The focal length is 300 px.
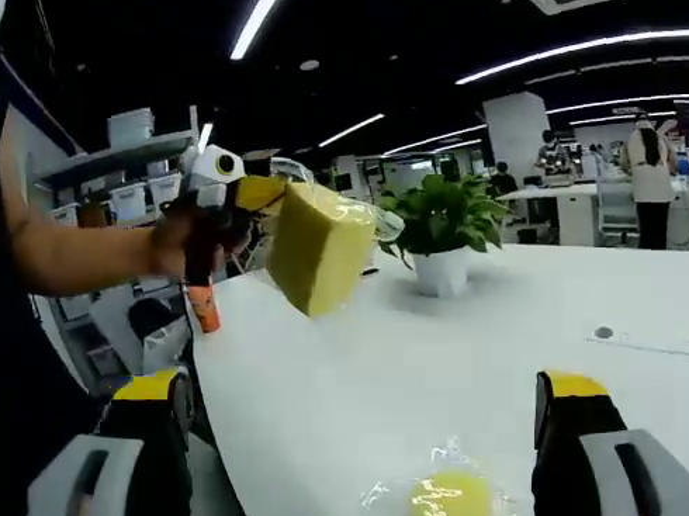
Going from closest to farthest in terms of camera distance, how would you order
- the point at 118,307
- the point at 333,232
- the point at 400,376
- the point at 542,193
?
the point at 333,232, the point at 400,376, the point at 118,307, the point at 542,193

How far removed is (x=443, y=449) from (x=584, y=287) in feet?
1.830

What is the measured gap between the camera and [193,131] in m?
1.869

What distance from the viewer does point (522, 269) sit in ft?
2.590

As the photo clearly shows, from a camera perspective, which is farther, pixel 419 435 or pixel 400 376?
pixel 400 376

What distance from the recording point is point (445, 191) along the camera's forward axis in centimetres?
67.0

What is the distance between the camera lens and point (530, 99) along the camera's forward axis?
163.99 inches

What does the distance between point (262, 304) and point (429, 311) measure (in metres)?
0.617

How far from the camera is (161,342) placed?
1065mm

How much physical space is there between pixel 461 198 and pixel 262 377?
0.615 m

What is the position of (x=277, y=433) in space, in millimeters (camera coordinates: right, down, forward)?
(-105, 269, 389)

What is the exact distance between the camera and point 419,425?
35.4 centimetres

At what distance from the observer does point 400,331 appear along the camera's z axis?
64.1 cm

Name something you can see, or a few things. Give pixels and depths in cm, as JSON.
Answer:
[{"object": "yellow block", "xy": [319, 245], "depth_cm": 20.2}, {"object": "white table", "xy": [499, 367], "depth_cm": 41.6}, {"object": "potted plant", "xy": [440, 228], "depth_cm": 68.1}]

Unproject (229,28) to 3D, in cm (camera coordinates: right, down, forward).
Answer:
(-109.8, -209.1, 197.7)

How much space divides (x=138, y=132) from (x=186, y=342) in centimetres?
179.3

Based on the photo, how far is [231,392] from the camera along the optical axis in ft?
1.701

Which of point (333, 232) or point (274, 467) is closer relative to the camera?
point (333, 232)
